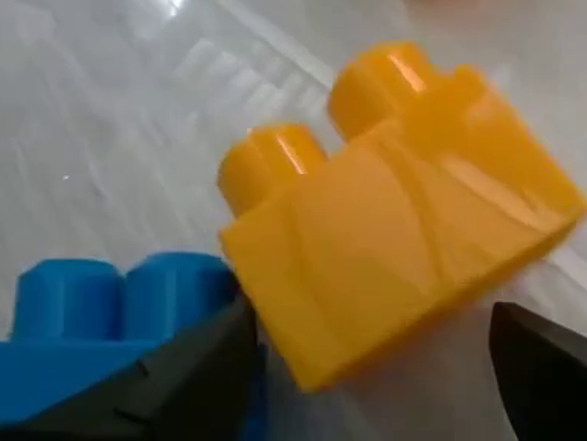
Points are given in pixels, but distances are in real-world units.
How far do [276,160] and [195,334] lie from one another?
4.2 cm

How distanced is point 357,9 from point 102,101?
0.088 meters

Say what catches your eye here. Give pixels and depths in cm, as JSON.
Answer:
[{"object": "yellow two-stud block", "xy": [401, 212], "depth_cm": 9.5}, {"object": "blue block", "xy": [105, 333], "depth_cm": 11.5}]

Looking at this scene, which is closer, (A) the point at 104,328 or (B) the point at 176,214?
(A) the point at 104,328

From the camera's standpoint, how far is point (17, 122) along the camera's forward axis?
18.1 cm

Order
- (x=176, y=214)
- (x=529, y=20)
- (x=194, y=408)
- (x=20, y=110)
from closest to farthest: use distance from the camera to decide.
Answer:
(x=194, y=408) → (x=529, y=20) → (x=176, y=214) → (x=20, y=110)

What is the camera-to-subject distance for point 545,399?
0.269 feet

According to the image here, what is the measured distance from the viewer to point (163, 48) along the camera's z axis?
0.548 feet

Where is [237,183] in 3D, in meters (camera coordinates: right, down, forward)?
(-0.012, -0.008, 0.111)

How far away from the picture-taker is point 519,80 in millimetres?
125

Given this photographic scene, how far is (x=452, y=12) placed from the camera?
0.444 ft

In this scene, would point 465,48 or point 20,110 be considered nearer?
point 465,48

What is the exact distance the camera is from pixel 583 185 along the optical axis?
114 mm

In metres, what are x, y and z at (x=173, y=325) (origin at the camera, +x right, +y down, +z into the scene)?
(-0.026, 0.023, 0.108)

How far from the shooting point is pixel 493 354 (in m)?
0.105

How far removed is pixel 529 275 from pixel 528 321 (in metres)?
0.027

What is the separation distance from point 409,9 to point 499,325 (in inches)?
3.59

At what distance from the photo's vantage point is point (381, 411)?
11.7cm
